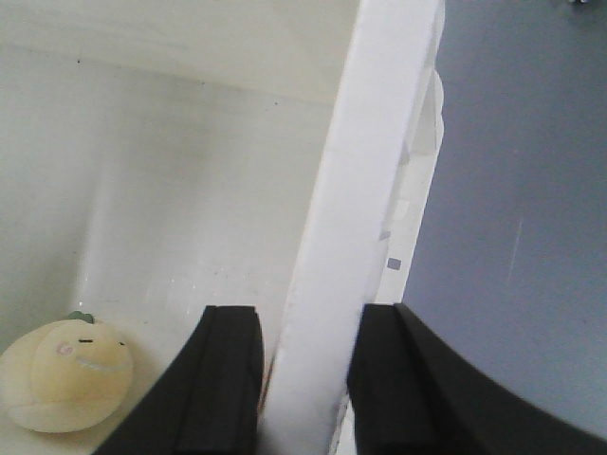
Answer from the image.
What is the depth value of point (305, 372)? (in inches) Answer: From the viewpoint of this photo, point (305, 372) is 3.6 in away.
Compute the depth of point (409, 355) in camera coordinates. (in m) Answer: From where the picture was taken, point (409, 355) is about 0.093 m away.
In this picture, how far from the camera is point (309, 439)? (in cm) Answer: Measured from the camera, point (309, 439) is 9.0 cm away.
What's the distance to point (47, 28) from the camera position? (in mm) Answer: Point (47, 28) appears at a camera distance of 325 mm.
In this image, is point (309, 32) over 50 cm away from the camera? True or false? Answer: false
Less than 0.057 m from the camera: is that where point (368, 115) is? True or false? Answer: false
